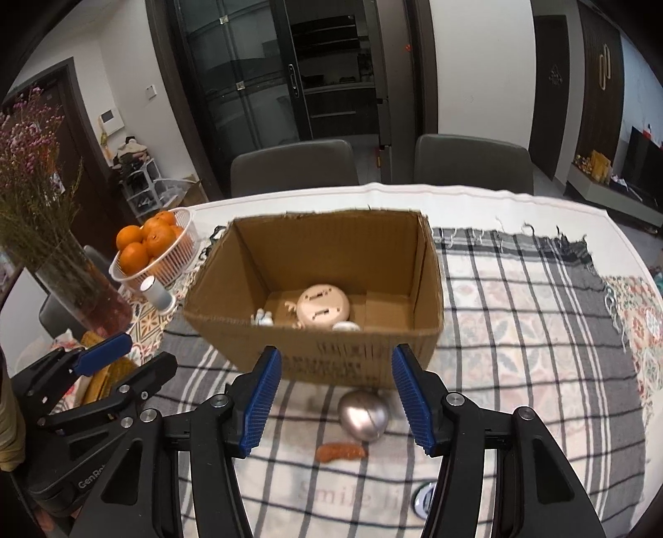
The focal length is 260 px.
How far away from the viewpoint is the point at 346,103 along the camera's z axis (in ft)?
8.327

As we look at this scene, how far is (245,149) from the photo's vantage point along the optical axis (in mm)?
1448

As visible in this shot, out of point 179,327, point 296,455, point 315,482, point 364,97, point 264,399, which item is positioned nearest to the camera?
point 264,399

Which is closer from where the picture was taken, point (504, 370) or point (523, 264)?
point (504, 370)

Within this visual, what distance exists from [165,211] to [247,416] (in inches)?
26.29

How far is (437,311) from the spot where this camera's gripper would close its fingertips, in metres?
0.090

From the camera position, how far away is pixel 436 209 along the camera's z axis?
0.503m

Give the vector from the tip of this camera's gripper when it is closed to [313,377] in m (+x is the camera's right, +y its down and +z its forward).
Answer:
(-0.025, 0.066, 0.142)

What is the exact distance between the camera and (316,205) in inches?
22.41

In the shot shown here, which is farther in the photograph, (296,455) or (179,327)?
(179,327)

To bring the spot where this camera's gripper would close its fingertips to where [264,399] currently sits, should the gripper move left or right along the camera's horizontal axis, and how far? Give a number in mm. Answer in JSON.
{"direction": "left", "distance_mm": 28}

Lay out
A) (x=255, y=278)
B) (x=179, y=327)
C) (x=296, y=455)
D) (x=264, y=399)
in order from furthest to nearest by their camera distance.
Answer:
1. (x=179, y=327)
2. (x=255, y=278)
3. (x=296, y=455)
4. (x=264, y=399)

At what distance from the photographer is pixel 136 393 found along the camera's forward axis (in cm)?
9.9

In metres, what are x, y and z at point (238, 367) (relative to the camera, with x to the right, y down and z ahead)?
(-0.123, 0.104, 0.296)

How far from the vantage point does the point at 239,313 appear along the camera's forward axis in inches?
12.33

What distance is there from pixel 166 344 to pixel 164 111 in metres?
1.649

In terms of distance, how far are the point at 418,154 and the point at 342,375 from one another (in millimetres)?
590

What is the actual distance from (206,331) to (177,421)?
0.173 metres

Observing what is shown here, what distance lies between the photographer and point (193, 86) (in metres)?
1.063

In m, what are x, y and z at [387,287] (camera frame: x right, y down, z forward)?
(0.072, 0.004, 0.350)

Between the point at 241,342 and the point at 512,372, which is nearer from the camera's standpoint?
the point at 241,342

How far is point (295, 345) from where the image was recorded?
20.5cm

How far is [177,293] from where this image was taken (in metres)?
0.450

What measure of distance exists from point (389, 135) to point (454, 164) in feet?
3.375

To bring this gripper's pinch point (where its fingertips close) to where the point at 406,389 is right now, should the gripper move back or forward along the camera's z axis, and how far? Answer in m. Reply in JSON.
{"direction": "back", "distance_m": 0.041}

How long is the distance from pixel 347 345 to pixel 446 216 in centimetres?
41.2

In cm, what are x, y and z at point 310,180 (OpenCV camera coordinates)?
(-6.4, -27.7, 63.2)
